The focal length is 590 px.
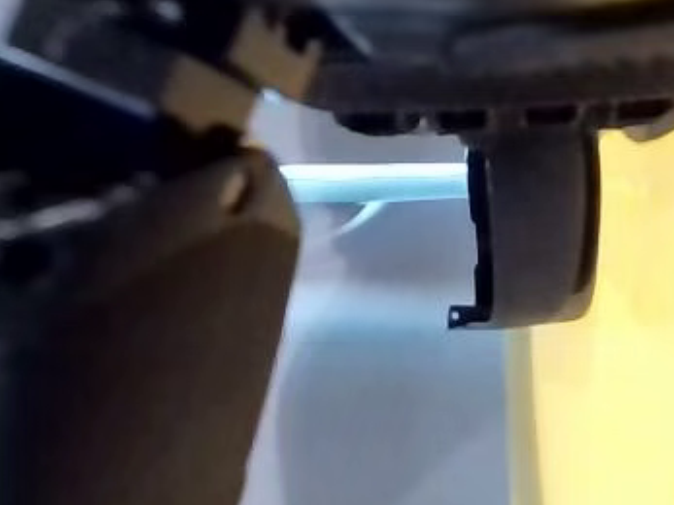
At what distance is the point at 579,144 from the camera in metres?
0.154

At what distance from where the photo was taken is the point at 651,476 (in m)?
0.149

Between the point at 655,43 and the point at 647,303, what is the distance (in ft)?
0.366

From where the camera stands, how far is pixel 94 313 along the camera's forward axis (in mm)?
49

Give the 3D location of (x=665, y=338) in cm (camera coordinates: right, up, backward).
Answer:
(8.2, -2.2, -13.6)

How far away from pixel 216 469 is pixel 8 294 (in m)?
0.035

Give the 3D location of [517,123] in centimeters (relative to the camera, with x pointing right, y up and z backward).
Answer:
(2.6, 1.9, -8.3)

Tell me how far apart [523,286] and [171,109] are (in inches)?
5.76

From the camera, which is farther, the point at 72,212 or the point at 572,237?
the point at 572,237

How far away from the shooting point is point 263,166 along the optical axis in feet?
0.210

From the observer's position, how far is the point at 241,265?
0.063m

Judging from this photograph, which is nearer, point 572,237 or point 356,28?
point 356,28

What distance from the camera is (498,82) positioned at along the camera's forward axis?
0.066m

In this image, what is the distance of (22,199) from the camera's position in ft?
0.149

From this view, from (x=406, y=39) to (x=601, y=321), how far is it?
0.145 m

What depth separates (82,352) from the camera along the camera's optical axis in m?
0.049

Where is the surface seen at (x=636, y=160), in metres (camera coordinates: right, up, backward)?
(0.076, 0.023, -0.139)

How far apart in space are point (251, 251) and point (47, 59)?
0.94 inches

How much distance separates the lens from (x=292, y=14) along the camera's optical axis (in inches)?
2.11

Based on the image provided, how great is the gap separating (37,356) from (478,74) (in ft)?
0.153
